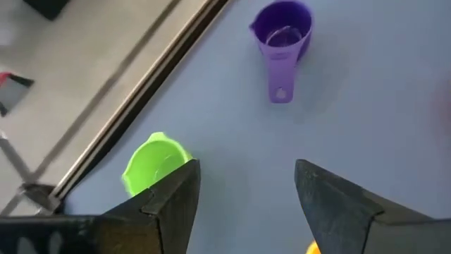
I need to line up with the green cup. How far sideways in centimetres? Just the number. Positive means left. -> +9.8
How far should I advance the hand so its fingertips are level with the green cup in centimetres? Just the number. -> 17.0
